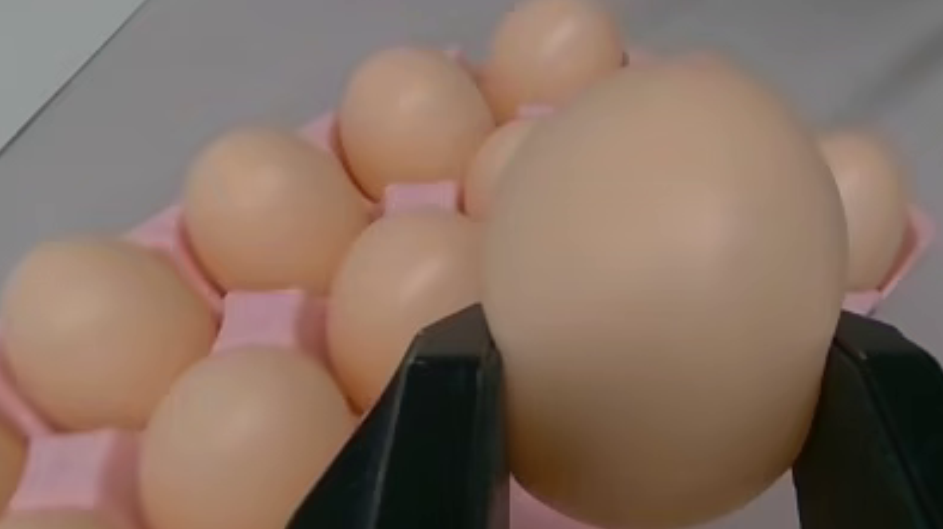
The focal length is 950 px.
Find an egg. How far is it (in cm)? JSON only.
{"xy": [664, 295], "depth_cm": 8.3}
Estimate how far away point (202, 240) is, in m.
0.205
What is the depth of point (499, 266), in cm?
9.2
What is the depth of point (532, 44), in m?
0.249
